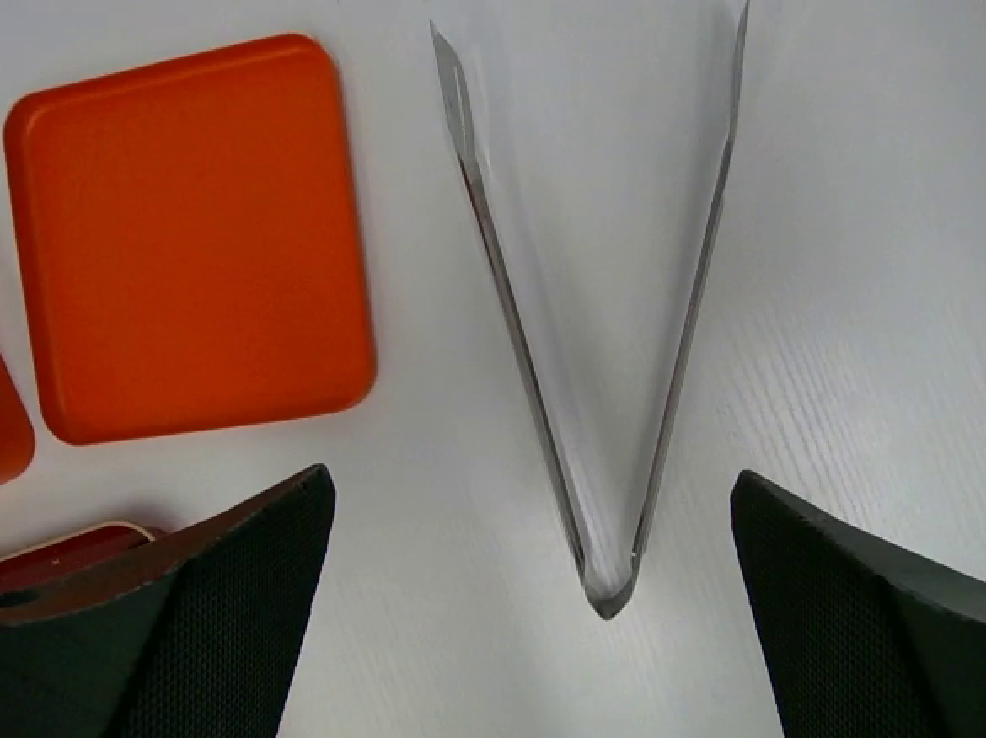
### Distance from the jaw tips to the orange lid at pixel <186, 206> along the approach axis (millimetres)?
209 mm

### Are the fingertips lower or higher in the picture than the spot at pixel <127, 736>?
higher

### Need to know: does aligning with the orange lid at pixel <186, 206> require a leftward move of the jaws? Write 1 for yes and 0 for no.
1

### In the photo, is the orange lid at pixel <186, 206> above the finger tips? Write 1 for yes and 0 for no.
1

